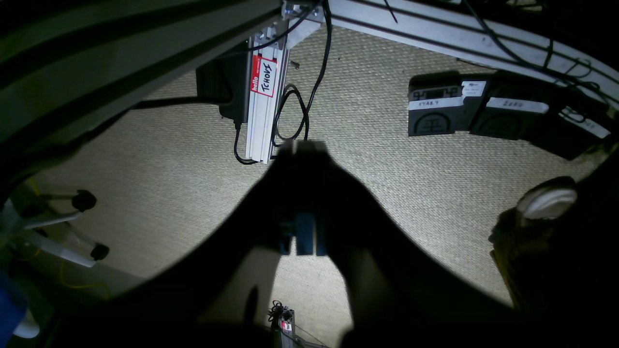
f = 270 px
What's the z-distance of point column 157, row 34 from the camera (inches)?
6.3in

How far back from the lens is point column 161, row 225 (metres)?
1.073m

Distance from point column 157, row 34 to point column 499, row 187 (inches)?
29.4in

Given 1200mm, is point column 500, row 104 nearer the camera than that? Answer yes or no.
Yes

